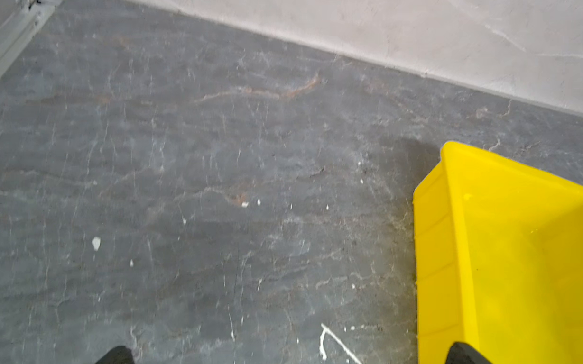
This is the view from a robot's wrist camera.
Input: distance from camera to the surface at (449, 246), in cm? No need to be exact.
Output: 27
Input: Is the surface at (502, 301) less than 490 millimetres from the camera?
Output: Yes.
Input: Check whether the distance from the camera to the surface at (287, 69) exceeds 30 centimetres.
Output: Yes.
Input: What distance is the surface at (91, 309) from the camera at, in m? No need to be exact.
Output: 0.24
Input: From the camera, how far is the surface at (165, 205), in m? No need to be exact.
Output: 0.30
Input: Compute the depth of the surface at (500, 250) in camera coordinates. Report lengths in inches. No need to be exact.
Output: 14
